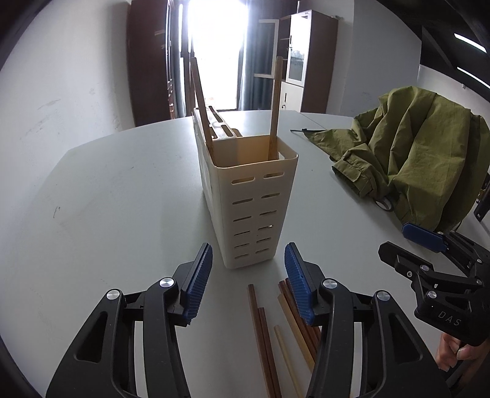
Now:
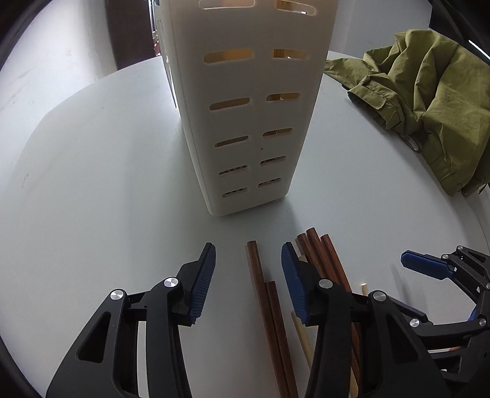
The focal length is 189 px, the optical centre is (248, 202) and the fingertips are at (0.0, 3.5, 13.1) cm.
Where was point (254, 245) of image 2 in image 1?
[252, 287]
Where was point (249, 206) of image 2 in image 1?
[250, 263]
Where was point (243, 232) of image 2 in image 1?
[245, 280]
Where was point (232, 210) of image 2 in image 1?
[239, 265]
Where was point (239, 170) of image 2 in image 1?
[245, 233]
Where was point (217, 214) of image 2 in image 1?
[230, 267]
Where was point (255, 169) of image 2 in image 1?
[255, 232]
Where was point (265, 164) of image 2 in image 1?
[261, 230]
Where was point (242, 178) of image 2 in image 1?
[247, 237]
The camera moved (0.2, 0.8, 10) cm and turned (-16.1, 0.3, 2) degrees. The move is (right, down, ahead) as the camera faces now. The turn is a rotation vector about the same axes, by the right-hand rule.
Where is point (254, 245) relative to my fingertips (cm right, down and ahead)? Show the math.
Match in image 1: (252, 287)
Lens distortion: too large to triangulate
Estimated depth ≈ 14.6 cm
Right of the camera = (x - centre x) * depth / focal length = (254 - 248) * 14.6 / 189 = 0.5 cm
Down from the camera = (y - centre y) * depth / focal length = (245 - 202) * 14.6 / 189 = 3.3 cm
Offset = (right, down, depth) - fingertips = (0.5, 3.3, 14.6) - (0.0, 3.5, 13.1) = (0.5, -0.2, 1.5) cm
Would closing now pinch that exact spot? no
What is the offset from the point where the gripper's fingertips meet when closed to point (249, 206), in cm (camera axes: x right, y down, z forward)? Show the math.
Match in image 1: (250, 263)
Lens distortion: small
Without the rotation = (250, 263) rotated by (16.1, -0.3, -2) degrees = (250, 208)
Shift in y = 208 - 206 = 2 px, too small to triangulate
Estimated depth ≈ 15.8 cm
Right of the camera = (x - centre x) * depth / focal length = (249 - 248) * 15.8 / 189 = 0.1 cm
Down from the camera = (y - centre y) * depth / focal length = (206 - 202) * 15.8 / 189 = 0.3 cm
Offset = (right, down, depth) - fingertips = (0.1, 0.3, 15.8) - (0.0, 3.5, 13.1) = (0.1, -3.2, 2.7) cm
Would closing now pinch that exact spot? no
